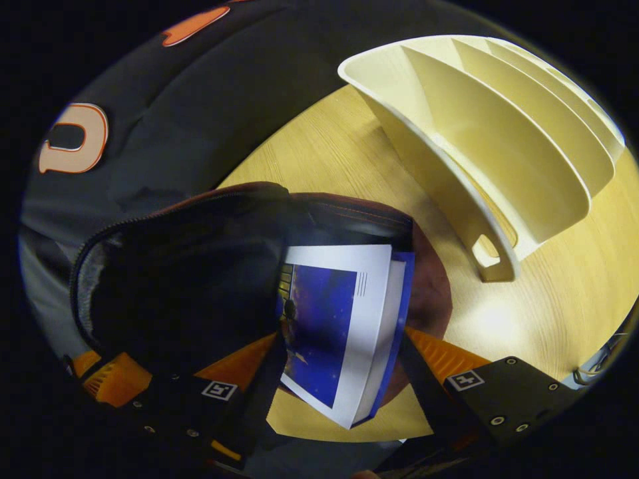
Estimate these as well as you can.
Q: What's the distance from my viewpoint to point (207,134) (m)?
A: 0.347 m
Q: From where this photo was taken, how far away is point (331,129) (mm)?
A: 365 mm
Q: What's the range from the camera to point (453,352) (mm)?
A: 85 mm
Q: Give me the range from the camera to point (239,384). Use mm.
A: 73 mm
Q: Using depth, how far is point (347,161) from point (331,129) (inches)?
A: 4.3 in
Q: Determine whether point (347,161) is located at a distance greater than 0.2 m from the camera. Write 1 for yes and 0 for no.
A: 1
